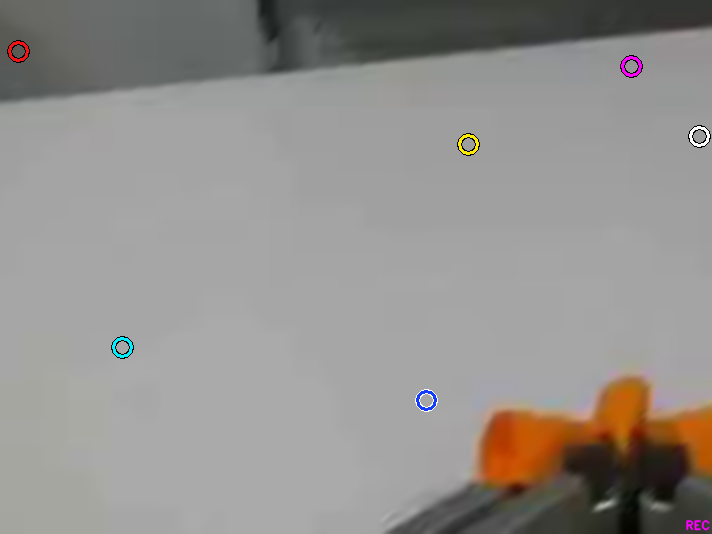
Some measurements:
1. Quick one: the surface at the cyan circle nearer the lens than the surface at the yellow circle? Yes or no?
Yes
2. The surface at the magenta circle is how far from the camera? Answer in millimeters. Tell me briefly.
524mm or so.
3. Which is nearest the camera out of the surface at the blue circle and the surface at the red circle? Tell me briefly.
Looks like the surface at the blue circle.
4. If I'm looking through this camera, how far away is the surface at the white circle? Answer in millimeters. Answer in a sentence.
The surface at the white circle sits about 430mm away.
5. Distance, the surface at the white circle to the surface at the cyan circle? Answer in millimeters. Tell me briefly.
roughly 276mm
